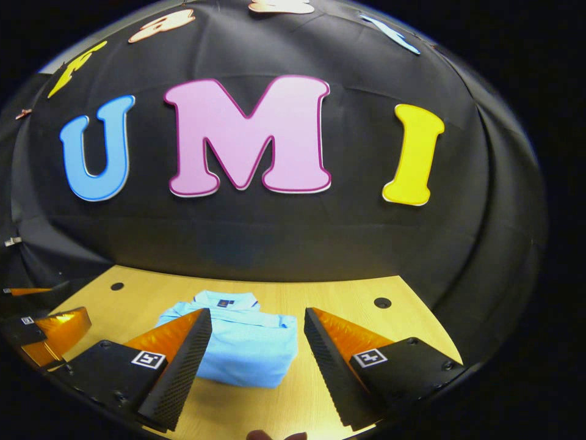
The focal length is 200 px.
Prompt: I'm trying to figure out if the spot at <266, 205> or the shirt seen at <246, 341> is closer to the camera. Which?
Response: shirt seen at <246, 341>

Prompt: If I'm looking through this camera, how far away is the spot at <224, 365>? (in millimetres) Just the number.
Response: 245

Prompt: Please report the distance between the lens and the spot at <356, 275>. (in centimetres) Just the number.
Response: 58.4

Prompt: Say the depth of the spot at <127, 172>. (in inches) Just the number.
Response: 12.6

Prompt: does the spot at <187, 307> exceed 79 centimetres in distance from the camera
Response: No

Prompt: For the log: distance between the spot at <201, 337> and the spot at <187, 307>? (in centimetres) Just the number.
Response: 41.0

